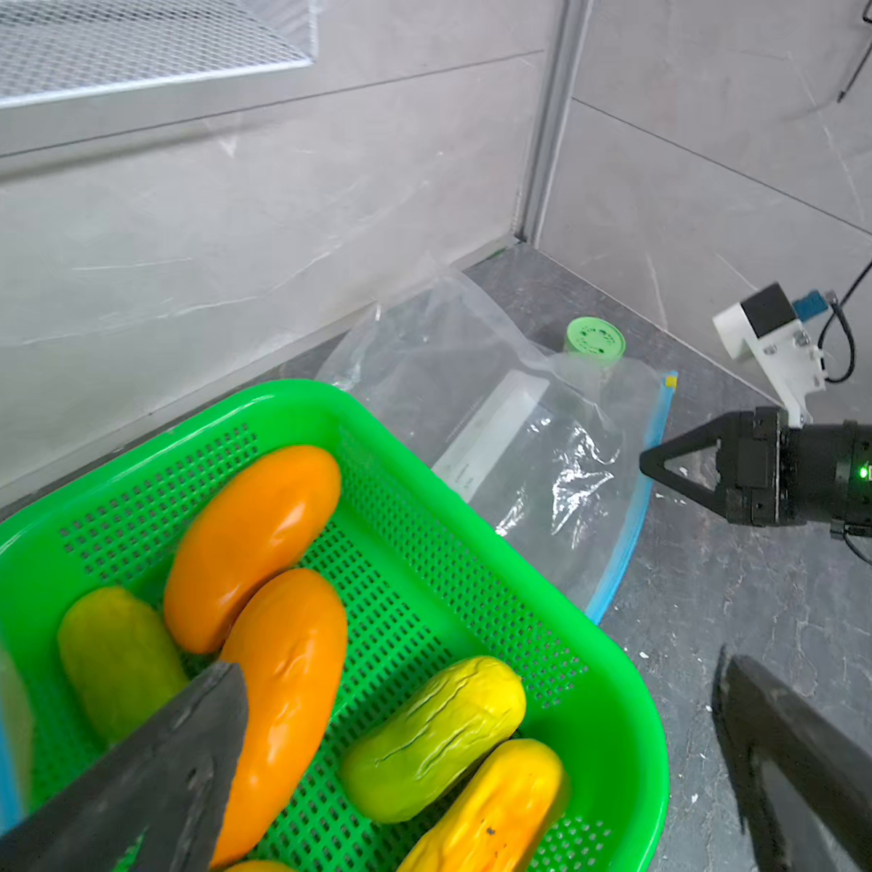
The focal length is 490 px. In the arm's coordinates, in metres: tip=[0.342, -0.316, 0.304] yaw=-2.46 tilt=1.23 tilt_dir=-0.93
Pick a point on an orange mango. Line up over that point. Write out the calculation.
Orange mango: at (290, 679)
Spot straight below the gripper: (434, 835)
Gap right in the image ≈ -0.090 m
Gap up in the image ≈ 0.065 m
Image right, in the arm's axes = (cos(yaw), sin(yaw)) = (cos(-2.46), sin(-2.46)) = (-0.777, -0.630)
Image up, in the arm's axes = (-sin(yaw), cos(yaw)) = (0.630, -0.777)
Move = gap right × image right + gap up × image up = -0.090 × (-0.777, -0.630) + 0.065 × (0.630, -0.777) = (0.111, 0.006) m
Goal = tip + move = (0.342, -0.316) + (0.111, 0.006) = (0.453, -0.310) m
Distance to move = √(0.111² + 0.006²) = 0.111 m
Lined up before the move (within 0.02 m)? 0.111 ≥ 0.02, so no
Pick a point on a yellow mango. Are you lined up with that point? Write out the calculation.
Yellow mango: at (494, 809)
Spot straight below the gripper: (434, 835)
Gap right in the image ≈ 0.033 m
Gap up in the image ≈ 0.011 m
Image right, in the arm's axes = (cos(yaw), sin(yaw)) = (cos(-2.46), sin(-2.46)) = (-0.777, -0.630)
Image up, in the arm's axes = (-sin(yaw), cos(yaw)) = (0.630, -0.777)
Move = gap right × image right + gap up × image up = 0.033 × (-0.777, -0.630) + 0.011 × (0.630, -0.777) = (-0.019, -0.029) m
Goal = tip + move = (0.342, -0.316) + (-0.019, -0.029) = (0.323, -0.345) m
Distance to move = √((-0.019)² + (-0.029)²) = 0.035 m
Lined up (within 0.02 m)? 0.035 ≥ 0.02, so no
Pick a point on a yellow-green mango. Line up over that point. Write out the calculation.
Yellow-green mango: at (434, 732)
Spot straight below the gripper: (434, 835)
Gap right in the image ≈ -0.003 m
Gap up in the image ≈ 0.045 m
Image right, in the arm's axes = (cos(yaw), sin(yaw)) = (cos(-2.46), sin(-2.46)) = (-0.777, -0.630)
Image up, in the arm's axes = (-sin(yaw), cos(yaw)) = (0.630, -0.777)
Move = gap right × image right + gap up × image up = -0.003 × (-0.777, -0.630) + 0.045 × (0.630, -0.777) = (0.031, -0.033) m
Goal = tip + move = (0.342, -0.316) + (0.031, -0.033) = (0.373, -0.349) m
Distance to move = √(0.031² + (-0.033)²) = 0.045 m
Lined up before the move (within 0.02 m)? 0.045 ≥ 0.02, so no
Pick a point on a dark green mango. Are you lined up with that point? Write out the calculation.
Dark green mango: at (117, 656)
Spot straight below the gripper: (434, 835)
Gap right in the image ≈ -0.198 m
Gap up in the image ≈ 0.077 m
Image right, in the arm's axes = (cos(yaw), sin(yaw)) = (cos(-2.46), sin(-2.46)) = (-0.777, -0.630)
Image up, in the arm's axes = (-sin(yaw), cos(yaw)) = (0.630, -0.777)
Move = gap right × image right + gap up × image up = -0.198 × (-0.777, -0.630) + 0.077 × (0.630, -0.777) = (0.202, 0.065) m
Goal = tip + move = (0.342, -0.316) + (0.202, 0.065) = (0.544, -0.251) m
Distance to move = √(0.202² + 0.065²) = 0.212 m
Lined up (within 0.02 m)? 0.212 ≥ 0.02, so no
